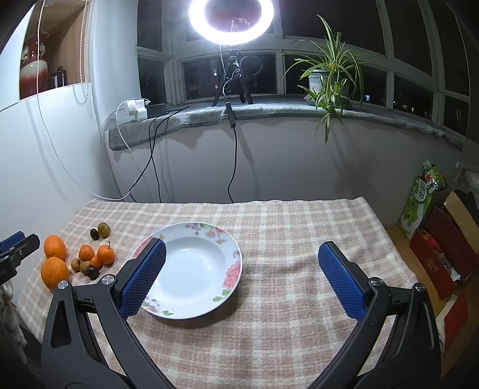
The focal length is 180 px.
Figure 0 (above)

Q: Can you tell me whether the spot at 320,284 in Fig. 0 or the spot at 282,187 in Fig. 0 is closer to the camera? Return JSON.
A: {"estimate": "spot at 320,284 in Fig. 0"}
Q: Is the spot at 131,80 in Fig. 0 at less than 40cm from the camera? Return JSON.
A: {"estimate": false}
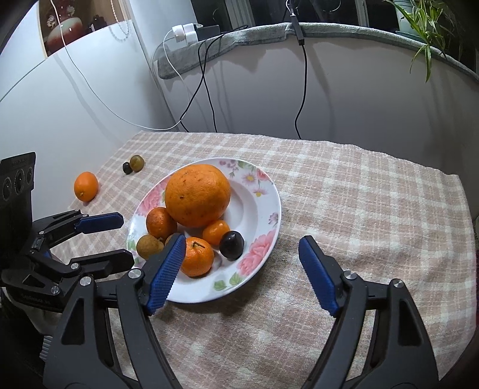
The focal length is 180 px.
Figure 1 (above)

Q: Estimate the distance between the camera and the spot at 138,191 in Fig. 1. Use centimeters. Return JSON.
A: {"estimate_cm": 30}
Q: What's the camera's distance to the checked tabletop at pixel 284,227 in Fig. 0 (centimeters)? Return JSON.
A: {"estimate_cm": 34}
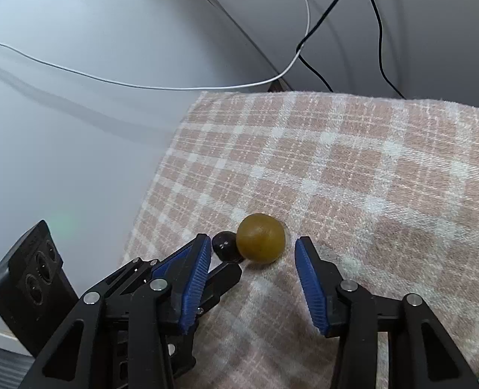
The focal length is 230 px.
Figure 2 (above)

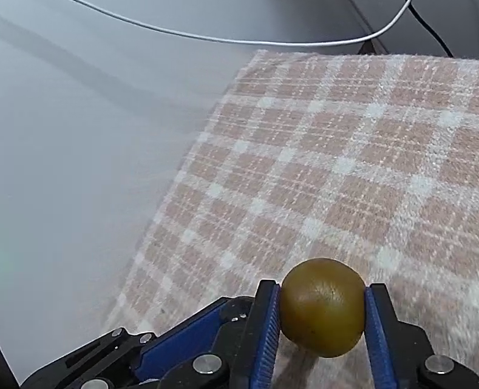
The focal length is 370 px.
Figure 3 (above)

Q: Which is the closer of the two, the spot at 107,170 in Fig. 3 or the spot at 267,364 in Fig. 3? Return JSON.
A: {"estimate": "spot at 267,364 in Fig. 3"}
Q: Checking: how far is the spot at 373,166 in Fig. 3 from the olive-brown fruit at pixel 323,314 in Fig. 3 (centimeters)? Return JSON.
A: {"estimate_cm": 10}
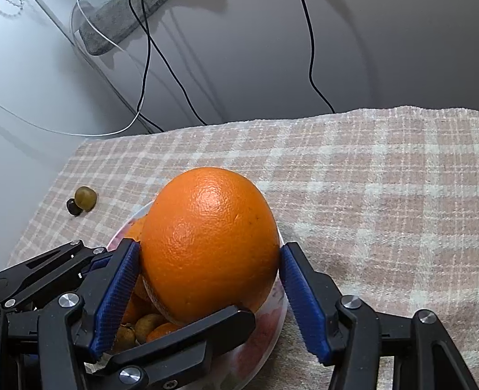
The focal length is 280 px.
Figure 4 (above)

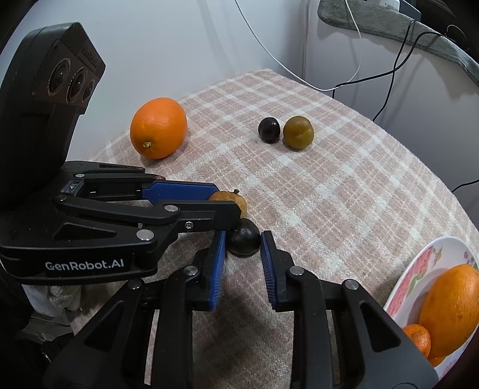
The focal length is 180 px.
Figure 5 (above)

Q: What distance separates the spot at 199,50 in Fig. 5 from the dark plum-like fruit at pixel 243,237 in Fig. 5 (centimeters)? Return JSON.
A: {"estimate_cm": 30}
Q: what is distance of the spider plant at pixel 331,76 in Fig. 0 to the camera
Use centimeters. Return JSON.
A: {"estimate_cm": 35}
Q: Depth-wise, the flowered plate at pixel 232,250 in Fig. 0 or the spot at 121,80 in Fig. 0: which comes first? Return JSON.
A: {"estimate": "flowered plate at pixel 232,250 in Fig. 0"}
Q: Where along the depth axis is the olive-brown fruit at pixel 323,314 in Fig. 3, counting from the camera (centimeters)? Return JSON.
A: {"estimate_cm": 12}
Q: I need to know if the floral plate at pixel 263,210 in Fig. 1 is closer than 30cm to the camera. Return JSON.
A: {"estimate": true}
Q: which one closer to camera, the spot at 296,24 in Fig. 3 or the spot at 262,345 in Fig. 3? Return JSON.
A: {"estimate": "spot at 262,345 in Fig. 3"}
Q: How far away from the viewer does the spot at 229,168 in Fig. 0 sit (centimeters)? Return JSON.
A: {"estimate_cm": 56}
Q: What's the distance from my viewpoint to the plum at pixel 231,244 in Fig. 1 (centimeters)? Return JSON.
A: {"estimate_cm": 16}
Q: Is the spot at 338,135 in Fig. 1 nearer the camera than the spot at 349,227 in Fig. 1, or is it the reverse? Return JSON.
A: {"estimate": "spot at 349,227 in Fig. 1"}
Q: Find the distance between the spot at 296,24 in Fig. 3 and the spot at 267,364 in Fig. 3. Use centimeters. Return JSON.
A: {"estimate_cm": 37}
